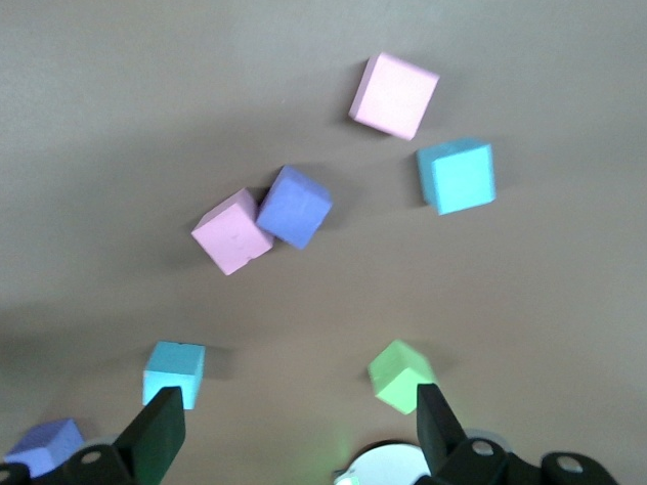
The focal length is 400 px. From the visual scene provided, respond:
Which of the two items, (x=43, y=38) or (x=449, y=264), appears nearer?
(x=43, y=38)

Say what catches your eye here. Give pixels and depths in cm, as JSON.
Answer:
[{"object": "light blue cube", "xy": [455, 175], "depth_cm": 40.4}, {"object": "pink cube", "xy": [230, 231], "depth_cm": 41.5}, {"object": "purple cube", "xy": [294, 206], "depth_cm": 41.0}]

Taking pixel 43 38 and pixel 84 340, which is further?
pixel 84 340

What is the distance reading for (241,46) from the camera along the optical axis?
0.399 metres

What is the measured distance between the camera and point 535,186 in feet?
1.557

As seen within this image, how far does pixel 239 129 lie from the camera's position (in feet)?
1.415

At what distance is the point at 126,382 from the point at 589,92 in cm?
69.4

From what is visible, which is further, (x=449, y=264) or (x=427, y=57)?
(x=449, y=264)

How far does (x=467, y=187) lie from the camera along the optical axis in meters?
0.409

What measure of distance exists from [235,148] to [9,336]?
1.307 feet

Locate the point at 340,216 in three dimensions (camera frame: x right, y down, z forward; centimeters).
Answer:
(2.0, -3.1, 47.8)

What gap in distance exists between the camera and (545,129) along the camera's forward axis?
447mm

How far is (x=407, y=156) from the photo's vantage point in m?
0.453

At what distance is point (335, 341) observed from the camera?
0.552m

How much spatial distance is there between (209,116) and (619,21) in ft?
1.442

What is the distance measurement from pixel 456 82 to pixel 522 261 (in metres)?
0.248

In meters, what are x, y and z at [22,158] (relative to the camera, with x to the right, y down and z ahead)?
(-0.329, -0.092, 0.432)

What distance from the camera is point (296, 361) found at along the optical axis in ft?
1.848
